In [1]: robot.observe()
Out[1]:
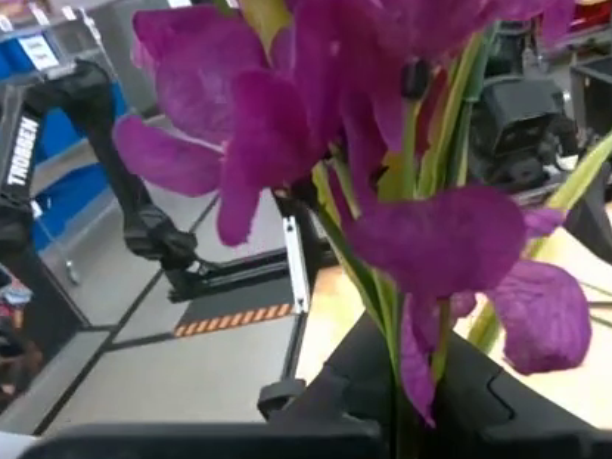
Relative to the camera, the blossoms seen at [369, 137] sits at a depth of 7 centimeters.
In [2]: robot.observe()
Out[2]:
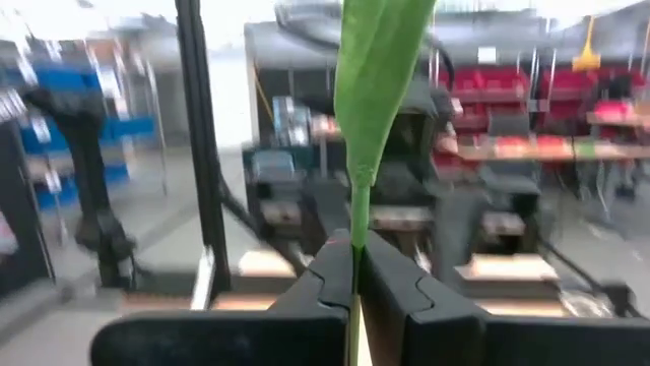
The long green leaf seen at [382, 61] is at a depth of 8 centimeters.
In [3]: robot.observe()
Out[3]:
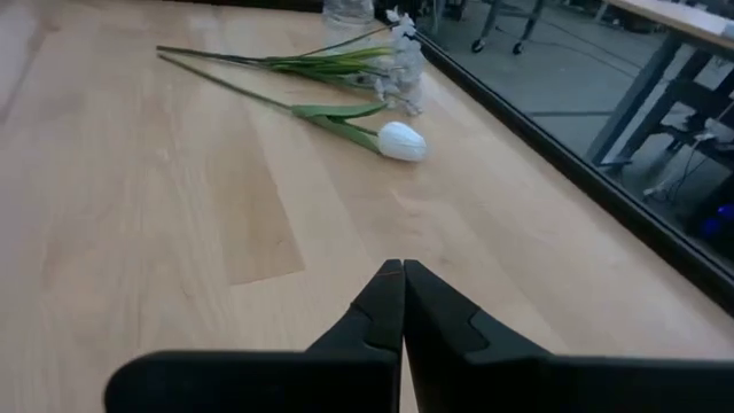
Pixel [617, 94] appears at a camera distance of 352 centimeters.
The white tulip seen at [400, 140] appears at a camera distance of 34 centimeters.
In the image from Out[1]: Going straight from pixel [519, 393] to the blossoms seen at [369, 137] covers 4 centimeters.
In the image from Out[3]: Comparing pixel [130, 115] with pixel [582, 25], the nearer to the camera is pixel [130, 115].
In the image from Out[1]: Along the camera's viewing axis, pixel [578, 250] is 61 centimeters out.
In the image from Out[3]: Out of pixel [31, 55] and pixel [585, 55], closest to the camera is pixel [31, 55].
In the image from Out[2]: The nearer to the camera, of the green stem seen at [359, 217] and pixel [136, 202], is the green stem seen at [359, 217].
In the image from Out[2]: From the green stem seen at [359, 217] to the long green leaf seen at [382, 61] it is 4 centimeters.
